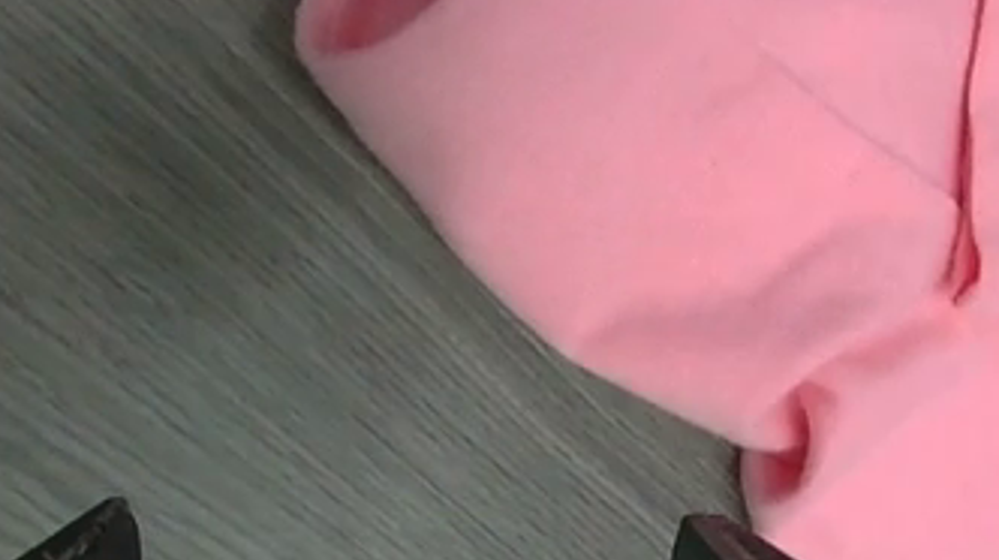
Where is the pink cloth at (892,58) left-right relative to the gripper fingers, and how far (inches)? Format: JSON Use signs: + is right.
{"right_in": 3.7}

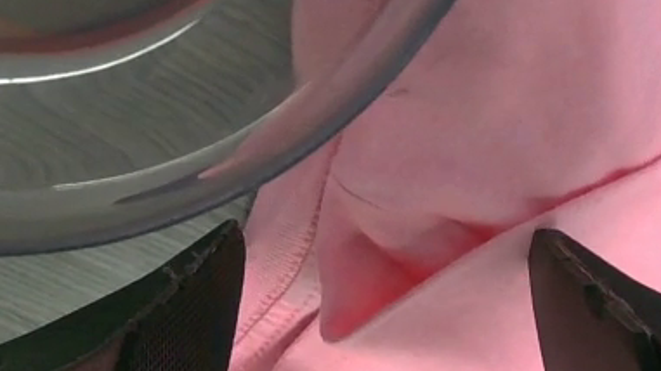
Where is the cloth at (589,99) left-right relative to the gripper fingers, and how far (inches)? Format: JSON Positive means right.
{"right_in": 1.6}

